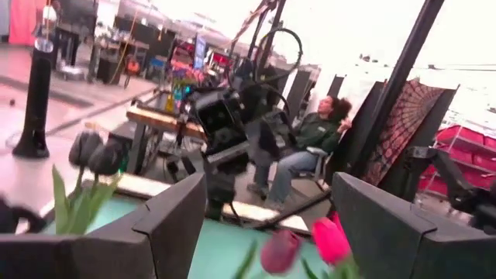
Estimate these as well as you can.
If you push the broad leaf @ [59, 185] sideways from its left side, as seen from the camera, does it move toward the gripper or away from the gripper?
toward the gripper
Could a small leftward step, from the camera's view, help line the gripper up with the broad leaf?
yes
